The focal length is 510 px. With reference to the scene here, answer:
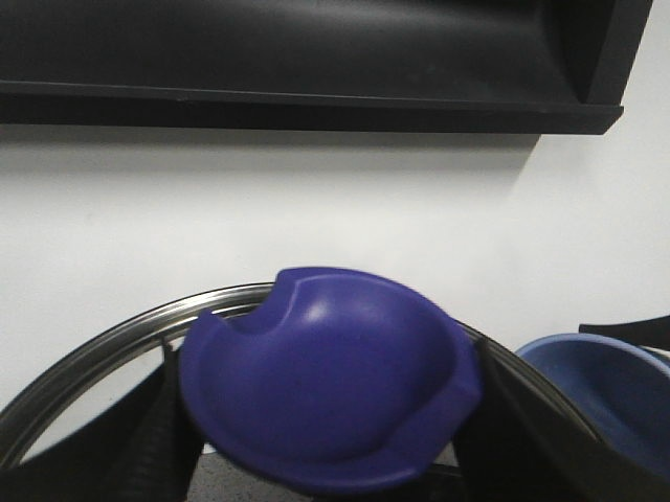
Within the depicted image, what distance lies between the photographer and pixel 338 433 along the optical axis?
10.1 cm

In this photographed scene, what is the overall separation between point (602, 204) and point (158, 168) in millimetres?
414

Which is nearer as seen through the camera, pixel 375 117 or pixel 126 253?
pixel 375 117

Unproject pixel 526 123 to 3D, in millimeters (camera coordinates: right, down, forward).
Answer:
(138, -77, 375)

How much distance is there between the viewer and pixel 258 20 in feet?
1.055

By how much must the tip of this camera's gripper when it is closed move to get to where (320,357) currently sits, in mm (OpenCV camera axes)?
(-3, -5, -2)

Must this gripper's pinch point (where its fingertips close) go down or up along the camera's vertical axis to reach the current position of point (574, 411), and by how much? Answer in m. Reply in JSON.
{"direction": "down", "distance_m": 0.023}

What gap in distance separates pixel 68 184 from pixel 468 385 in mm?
325

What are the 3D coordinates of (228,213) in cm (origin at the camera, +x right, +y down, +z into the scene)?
(-8.1, -1.2, 39.1)

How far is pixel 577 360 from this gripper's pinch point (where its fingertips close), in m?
0.174

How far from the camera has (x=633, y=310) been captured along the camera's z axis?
581mm

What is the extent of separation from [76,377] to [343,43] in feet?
0.864

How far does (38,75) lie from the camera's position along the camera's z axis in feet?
0.889

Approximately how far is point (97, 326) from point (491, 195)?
0.344 metres

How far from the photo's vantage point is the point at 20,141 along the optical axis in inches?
12.94

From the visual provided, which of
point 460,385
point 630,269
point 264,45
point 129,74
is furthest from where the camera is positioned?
point 630,269

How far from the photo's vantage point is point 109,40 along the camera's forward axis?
28.8 centimetres

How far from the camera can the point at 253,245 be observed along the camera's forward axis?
407mm

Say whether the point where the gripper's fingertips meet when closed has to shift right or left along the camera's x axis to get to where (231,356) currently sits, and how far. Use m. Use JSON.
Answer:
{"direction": "left", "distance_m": 0.021}

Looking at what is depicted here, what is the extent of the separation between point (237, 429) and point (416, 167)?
0.359 meters

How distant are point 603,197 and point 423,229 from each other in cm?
19.4

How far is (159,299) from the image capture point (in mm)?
397

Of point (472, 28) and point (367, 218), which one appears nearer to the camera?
point (472, 28)

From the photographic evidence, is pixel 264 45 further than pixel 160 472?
Yes

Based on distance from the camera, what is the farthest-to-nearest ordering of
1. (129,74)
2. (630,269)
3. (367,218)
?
1. (630,269)
2. (367,218)
3. (129,74)

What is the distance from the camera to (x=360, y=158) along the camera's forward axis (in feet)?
1.351

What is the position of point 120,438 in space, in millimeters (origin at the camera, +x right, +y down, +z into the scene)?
(-30, 30, 74)
